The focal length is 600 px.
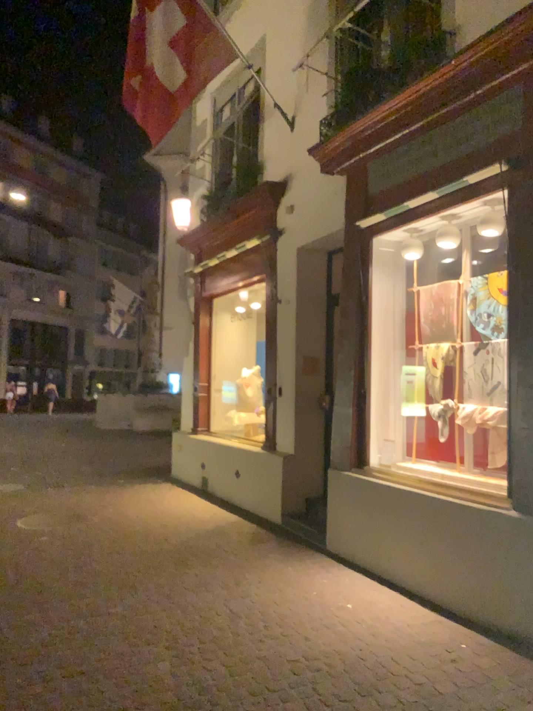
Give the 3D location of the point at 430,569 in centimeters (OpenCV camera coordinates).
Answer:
(110, 148, 399)

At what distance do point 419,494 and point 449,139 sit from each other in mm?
2525

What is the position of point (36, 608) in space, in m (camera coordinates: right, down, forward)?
(-1.50, 1.71, 3.91)

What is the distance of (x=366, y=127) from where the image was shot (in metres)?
4.97

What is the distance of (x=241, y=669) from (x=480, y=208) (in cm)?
327

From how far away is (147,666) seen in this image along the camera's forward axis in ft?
10.3

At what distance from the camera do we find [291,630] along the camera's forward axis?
3.52 meters

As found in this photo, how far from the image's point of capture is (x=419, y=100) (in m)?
4.36

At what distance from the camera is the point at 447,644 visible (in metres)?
3.34

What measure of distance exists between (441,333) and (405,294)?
1.71 ft

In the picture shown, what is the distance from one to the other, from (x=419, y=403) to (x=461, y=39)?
2743 mm

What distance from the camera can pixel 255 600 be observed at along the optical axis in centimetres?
397

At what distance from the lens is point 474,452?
4.27 m

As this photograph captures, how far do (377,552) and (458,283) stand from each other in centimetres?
211

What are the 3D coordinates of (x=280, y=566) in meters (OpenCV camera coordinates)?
(0.12, 1.68, 4.59)

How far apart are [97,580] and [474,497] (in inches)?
108

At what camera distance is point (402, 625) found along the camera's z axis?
11.8 feet

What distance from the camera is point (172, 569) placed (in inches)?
180
